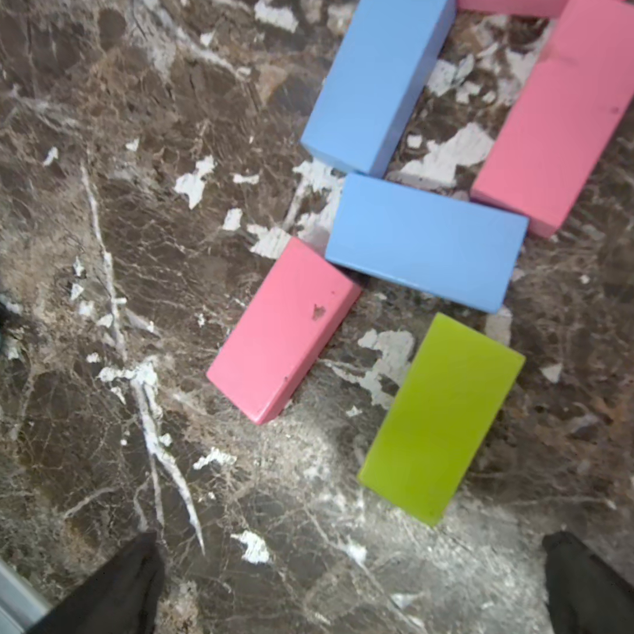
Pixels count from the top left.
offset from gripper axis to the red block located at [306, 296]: Left by 1.7 cm / up by 3.7 cm
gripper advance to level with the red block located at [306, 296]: 6.6 cm
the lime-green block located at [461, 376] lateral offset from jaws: Right by 3.4 cm
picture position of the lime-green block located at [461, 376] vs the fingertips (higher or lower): Higher
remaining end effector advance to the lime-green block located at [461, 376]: 4.3 cm
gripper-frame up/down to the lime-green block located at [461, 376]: Up by 2.0 cm
